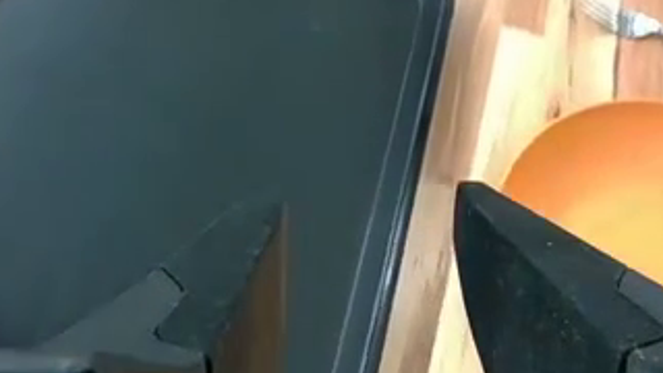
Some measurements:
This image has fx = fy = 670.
(1) distance gripper fingertips→the tray at x=162, y=63? Report lengths in centimetres. Number only.
Solution: 39.7
(2) distance gripper fingertips→the plate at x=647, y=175? Report lengths in centimetres. Number only.
Solution: 42.5
